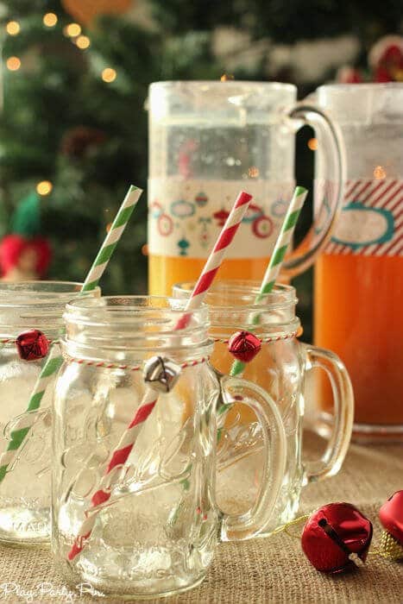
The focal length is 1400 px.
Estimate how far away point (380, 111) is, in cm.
86.3
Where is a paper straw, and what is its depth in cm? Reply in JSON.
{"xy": [150, 393], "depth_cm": 61.5}
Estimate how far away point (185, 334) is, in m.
0.623
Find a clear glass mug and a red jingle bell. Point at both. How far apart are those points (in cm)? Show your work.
Clear glass mug: pixel (158, 456), depth ≈ 62.8 cm
Red jingle bell: pixel (336, 537), depth ≈ 64.4 cm
Offset in the image plane ≈ 9.1 cm
Depth offset = 64.4 − 62.8 = 1.6 cm
Straight-line distance = √(offset in the image plane² + depth offset²) = √(9.1² + 1.6²) = 9.2 cm
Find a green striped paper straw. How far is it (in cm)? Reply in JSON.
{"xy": [277, 259], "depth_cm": 72.1}
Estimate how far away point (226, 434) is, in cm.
70.2
